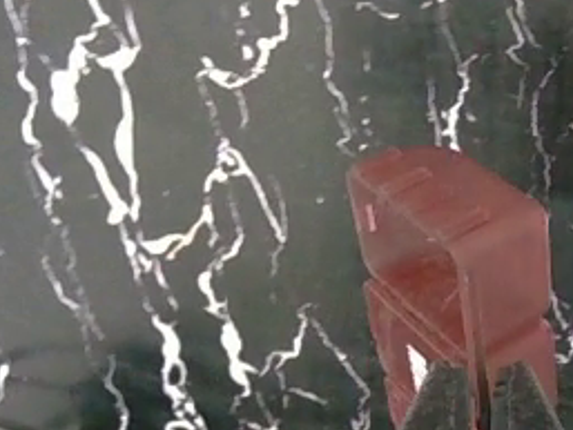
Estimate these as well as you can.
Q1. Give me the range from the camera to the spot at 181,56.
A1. It's about 34.4 cm away.

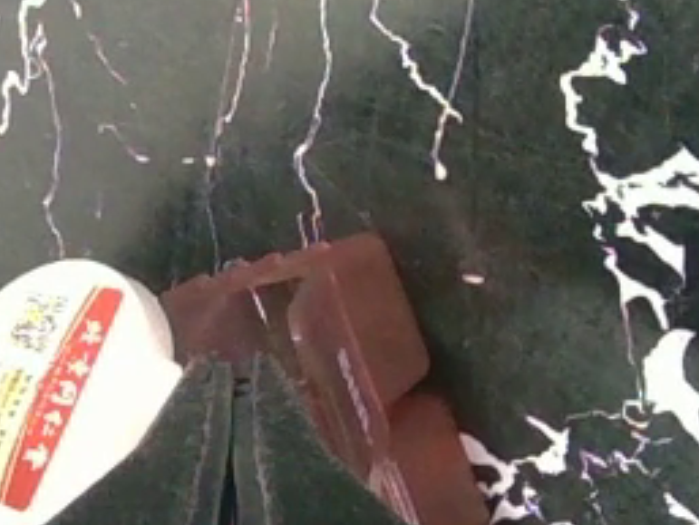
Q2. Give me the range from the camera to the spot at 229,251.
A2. It's about 21.7 cm away.

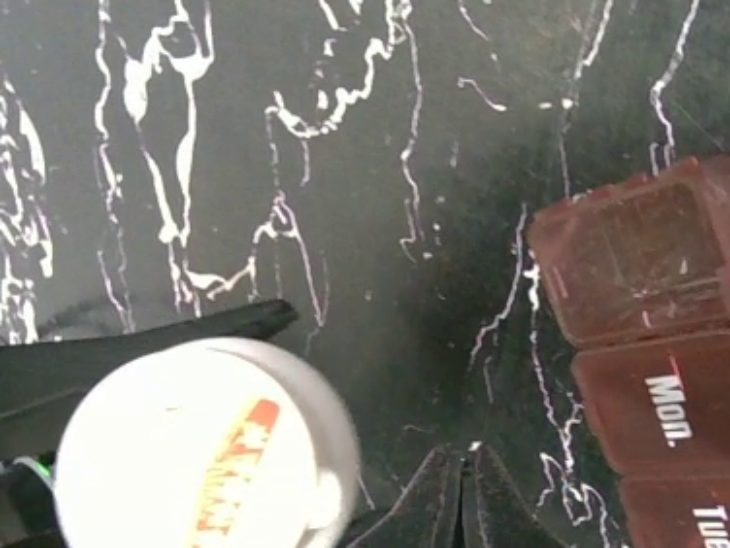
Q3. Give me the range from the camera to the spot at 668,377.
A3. It's about 15.0 cm away.

